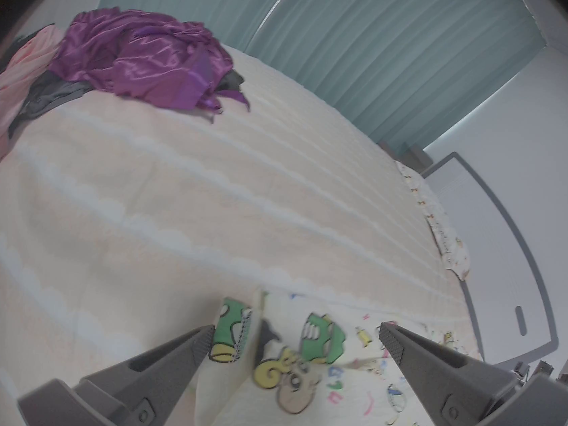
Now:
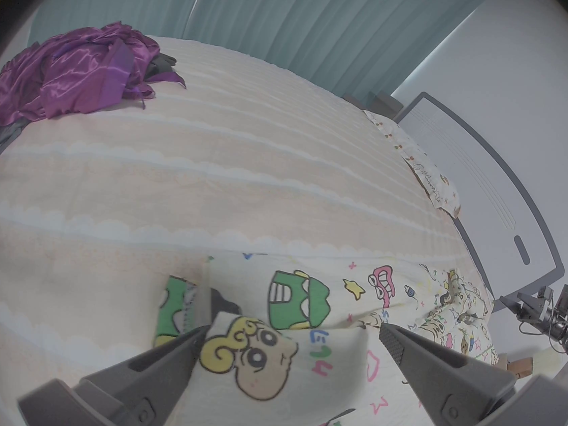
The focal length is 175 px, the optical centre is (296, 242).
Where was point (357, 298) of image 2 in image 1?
[365, 345]
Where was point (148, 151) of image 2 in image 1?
[215, 171]
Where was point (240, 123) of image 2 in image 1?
[293, 162]
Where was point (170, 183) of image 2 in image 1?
[232, 210]
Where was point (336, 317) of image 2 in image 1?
[346, 359]
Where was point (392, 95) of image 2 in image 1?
[424, 149]
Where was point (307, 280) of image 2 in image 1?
[331, 323]
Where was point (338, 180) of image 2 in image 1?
[366, 234]
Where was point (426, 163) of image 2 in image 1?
[445, 224]
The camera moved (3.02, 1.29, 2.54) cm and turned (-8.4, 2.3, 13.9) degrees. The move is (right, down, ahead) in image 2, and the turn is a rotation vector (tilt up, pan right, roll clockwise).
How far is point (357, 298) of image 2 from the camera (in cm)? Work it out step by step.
In image 1: (365, 345)
Lens distortion: too large to triangulate
Depth ~ 14.5 cm
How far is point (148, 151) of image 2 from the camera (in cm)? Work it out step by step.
In image 1: (215, 171)
Lens distortion: too large to triangulate
Depth ~ 11.9 cm
